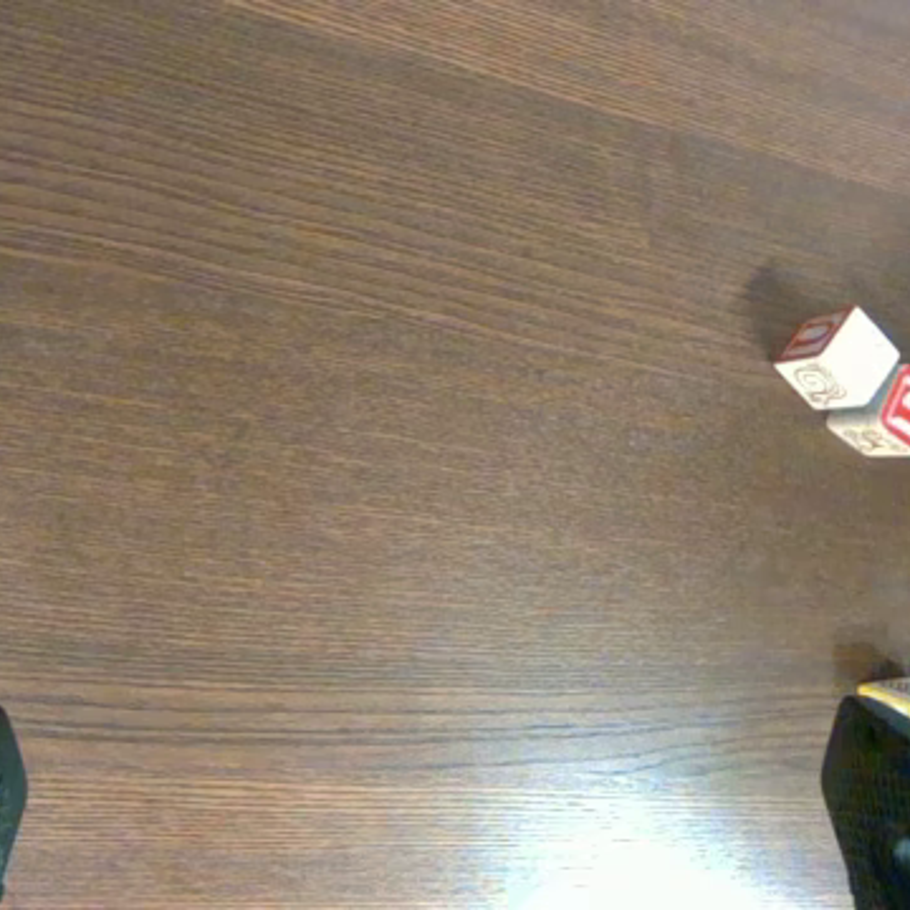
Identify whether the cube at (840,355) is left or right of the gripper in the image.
right

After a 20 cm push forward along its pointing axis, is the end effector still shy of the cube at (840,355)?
yep

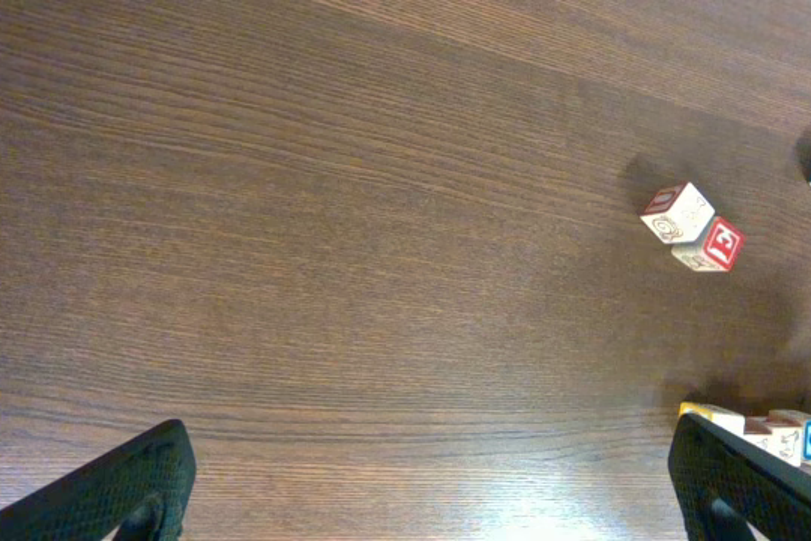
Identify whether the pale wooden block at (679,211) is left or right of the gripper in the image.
right

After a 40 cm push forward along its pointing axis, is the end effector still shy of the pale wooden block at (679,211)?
nope

